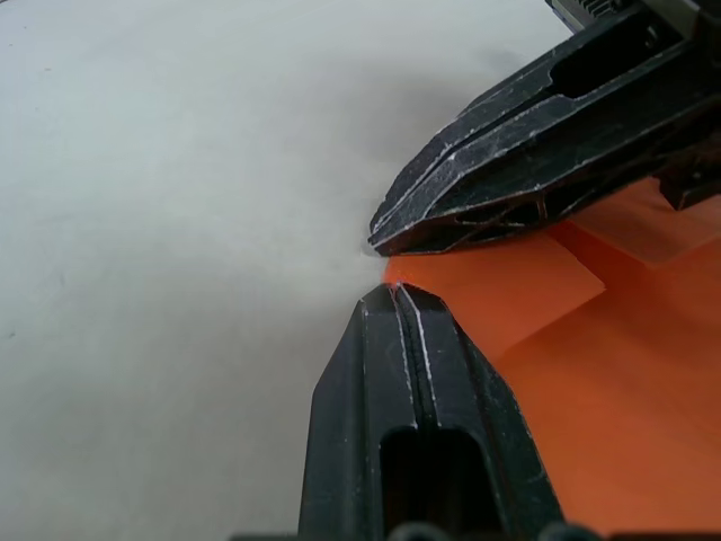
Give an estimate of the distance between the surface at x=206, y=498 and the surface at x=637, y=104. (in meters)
0.103 m

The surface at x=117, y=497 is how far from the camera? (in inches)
3.0 in

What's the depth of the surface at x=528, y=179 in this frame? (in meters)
0.085 m

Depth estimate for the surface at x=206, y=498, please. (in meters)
0.076 m

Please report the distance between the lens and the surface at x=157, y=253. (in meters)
0.105 m

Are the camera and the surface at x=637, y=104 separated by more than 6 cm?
Yes

